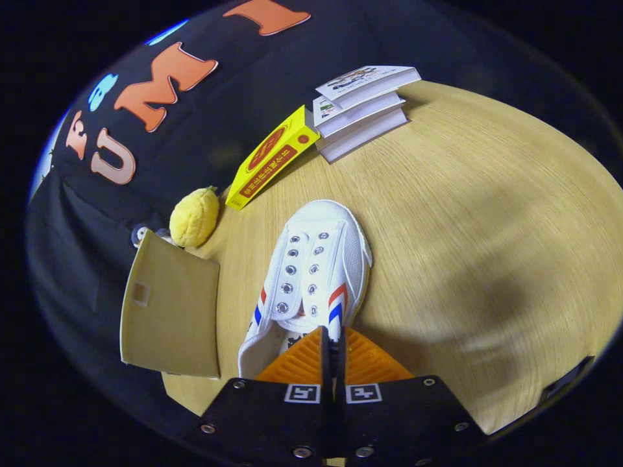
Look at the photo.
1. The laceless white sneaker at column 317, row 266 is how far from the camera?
6.2 in
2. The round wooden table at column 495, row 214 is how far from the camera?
5.0 in
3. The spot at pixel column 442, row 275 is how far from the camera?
5.4 in
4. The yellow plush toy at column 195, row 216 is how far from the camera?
18.5 in
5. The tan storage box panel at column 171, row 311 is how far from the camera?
9.8 in
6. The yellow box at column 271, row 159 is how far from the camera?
14.5 in
